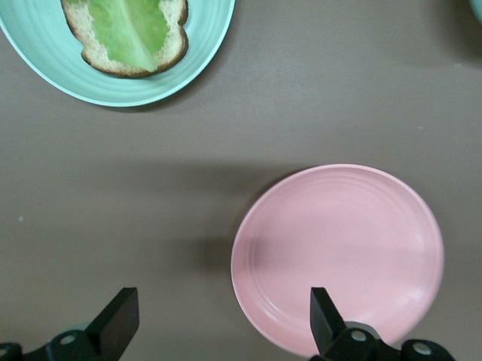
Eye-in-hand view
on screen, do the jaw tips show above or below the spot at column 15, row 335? above
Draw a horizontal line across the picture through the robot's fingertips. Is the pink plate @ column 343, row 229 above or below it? above
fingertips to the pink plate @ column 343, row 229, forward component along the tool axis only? 126 mm
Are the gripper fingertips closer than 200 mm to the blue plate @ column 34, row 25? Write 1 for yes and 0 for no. 0
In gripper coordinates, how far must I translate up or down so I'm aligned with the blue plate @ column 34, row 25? up by 190 mm
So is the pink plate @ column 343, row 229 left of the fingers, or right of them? right
